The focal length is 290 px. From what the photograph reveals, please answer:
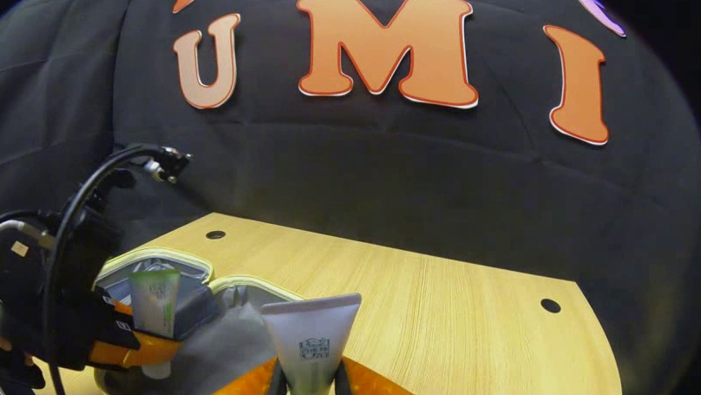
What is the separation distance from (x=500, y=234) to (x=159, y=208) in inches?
36.65

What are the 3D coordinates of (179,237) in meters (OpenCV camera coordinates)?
(-0.479, 0.115, 0.674)

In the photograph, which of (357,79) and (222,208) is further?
(222,208)

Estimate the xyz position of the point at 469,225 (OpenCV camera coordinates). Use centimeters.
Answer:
(26.1, 5.9, 56.9)

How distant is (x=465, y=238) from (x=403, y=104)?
0.343 m

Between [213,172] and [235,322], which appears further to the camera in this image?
[213,172]

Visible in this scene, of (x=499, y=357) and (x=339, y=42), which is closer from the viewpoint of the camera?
(x=499, y=357)

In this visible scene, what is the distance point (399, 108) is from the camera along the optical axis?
0.516m

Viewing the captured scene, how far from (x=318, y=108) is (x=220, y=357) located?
1.794 ft

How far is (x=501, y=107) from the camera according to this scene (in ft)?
1.472

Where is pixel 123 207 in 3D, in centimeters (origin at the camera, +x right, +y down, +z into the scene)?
(-70.0, 0.5, 66.6)

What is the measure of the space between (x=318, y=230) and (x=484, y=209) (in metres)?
0.408

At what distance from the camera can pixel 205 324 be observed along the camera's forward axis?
0.345 metres

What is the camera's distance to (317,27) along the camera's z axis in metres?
0.481

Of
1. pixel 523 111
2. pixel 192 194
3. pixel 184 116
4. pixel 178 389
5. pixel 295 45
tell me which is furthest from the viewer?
pixel 192 194

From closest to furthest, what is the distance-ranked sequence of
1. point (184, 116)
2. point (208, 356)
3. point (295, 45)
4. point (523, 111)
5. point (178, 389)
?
point (178, 389) → point (208, 356) → point (523, 111) → point (295, 45) → point (184, 116)

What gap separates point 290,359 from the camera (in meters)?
0.098

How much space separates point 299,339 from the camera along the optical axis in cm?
9.6

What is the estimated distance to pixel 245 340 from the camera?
13.37 inches

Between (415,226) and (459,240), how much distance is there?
109 millimetres

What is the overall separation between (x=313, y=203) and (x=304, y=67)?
0.360 metres

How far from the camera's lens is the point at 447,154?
52.4 cm

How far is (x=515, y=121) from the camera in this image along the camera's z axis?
1.474ft
